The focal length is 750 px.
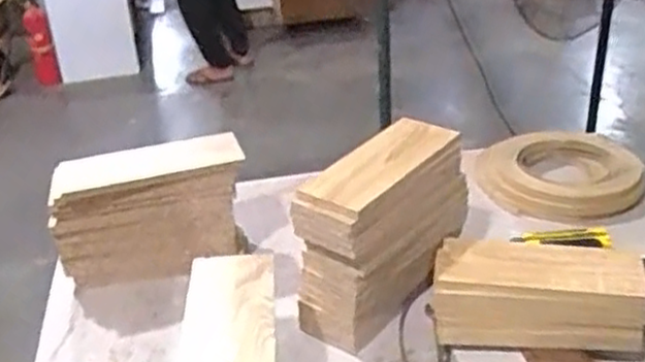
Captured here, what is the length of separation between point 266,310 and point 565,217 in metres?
0.63

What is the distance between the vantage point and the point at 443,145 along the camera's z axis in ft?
3.30

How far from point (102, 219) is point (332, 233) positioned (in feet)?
1.12

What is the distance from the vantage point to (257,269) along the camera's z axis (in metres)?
0.83

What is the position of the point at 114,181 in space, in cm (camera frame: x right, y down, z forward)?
(-29.2, 0.0, 106.1)

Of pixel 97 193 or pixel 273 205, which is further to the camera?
pixel 273 205

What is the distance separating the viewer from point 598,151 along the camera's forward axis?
134.1cm

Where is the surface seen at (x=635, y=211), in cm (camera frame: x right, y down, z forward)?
(49.7, 4.9, 119.6)

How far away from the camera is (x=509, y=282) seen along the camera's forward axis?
88.6cm

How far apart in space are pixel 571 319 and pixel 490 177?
0.45 meters

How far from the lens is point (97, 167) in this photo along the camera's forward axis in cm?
106.3

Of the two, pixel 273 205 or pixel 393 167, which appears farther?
pixel 273 205

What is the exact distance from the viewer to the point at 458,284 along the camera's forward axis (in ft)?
2.94

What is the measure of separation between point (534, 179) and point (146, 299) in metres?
0.65

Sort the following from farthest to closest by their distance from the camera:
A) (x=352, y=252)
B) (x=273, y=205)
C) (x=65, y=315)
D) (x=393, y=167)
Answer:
(x=273, y=205) > (x=65, y=315) > (x=393, y=167) > (x=352, y=252)

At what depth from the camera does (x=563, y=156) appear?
1.36m

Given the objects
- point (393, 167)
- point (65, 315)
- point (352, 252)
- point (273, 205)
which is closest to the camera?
point (352, 252)

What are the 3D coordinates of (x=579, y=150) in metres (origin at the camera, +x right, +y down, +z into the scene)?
(0.462, -0.056, 1.351)

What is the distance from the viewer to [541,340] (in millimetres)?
908

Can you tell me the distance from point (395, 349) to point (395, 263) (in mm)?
109

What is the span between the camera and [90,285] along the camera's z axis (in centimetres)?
109.8

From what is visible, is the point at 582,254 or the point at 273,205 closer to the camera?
the point at 582,254

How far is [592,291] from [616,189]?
0.43 m
